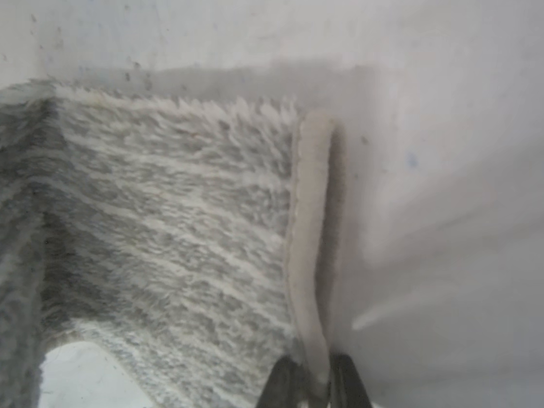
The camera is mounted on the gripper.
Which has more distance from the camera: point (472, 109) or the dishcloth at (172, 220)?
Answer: The dishcloth at (172, 220) is deeper.
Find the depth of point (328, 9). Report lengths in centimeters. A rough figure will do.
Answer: Around 7 centimeters.
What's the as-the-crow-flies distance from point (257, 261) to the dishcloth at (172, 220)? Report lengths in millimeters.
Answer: I'd say 29 millimeters.
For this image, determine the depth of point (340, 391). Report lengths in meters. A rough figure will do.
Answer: Maybe 0.08 meters.
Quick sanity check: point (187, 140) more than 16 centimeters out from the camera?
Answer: No
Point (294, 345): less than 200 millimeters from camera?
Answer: Yes
